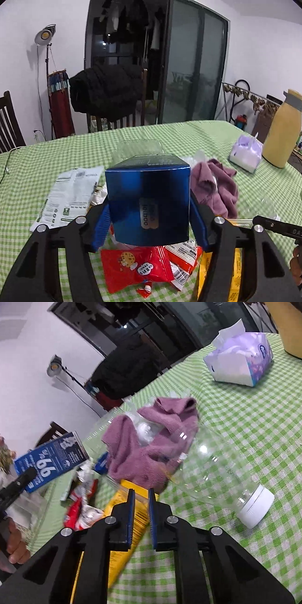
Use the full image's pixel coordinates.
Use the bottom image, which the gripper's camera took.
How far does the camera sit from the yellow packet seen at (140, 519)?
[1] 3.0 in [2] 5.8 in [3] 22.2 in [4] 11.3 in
2

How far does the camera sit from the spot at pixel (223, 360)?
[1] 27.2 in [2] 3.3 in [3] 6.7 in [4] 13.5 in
3

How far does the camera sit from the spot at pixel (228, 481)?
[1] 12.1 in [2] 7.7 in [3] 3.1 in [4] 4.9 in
4

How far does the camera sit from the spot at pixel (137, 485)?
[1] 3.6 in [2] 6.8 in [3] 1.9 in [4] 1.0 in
2

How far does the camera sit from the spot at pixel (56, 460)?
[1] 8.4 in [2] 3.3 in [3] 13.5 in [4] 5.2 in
1

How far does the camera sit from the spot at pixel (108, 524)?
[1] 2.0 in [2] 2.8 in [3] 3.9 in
2

